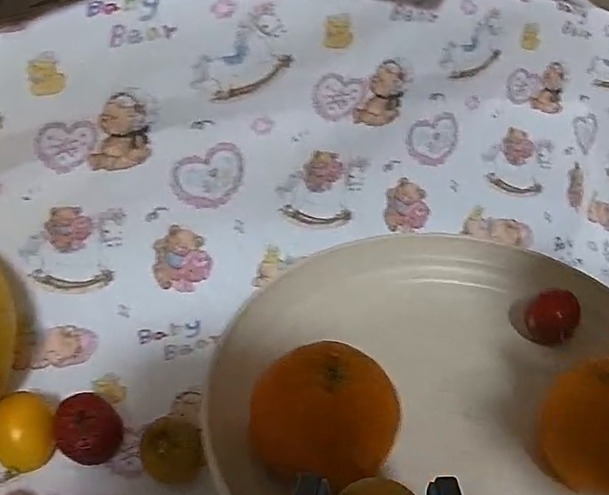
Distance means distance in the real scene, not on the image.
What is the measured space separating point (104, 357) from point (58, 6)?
158 mm

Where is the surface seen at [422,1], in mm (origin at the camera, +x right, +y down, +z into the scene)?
(55, -130, 247)

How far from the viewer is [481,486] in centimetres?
16.1

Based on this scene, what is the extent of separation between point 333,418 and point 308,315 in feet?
0.259

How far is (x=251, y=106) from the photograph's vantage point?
0.806ft

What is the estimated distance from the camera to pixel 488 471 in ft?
0.546

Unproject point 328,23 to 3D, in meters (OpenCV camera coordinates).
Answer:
(0.008, -0.107, 0.234)

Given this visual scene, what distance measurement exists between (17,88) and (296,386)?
0.553 ft

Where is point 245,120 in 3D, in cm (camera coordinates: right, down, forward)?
(-2.9, -6.2, 24.8)

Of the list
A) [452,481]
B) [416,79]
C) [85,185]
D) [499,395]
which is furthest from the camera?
[416,79]

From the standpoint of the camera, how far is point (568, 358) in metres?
0.212

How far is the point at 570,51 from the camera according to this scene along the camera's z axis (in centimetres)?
30.5

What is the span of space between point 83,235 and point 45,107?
0.067 meters

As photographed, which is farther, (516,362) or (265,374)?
(516,362)

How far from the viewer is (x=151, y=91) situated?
0.722 ft

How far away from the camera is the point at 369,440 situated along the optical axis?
14.9 cm

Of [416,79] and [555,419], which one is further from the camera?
[416,79]

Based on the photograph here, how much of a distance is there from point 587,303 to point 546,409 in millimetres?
79

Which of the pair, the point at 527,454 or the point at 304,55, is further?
the point at 304,55

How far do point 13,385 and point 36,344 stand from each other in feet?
0.080

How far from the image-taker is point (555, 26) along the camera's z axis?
0.948ft

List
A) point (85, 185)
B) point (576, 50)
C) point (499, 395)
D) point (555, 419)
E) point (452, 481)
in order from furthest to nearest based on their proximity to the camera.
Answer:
point (576, 50)
point (85, 185)
point (499, 395)
point (555, 419)
point (452, 481)

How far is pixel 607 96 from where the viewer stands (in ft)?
1.084
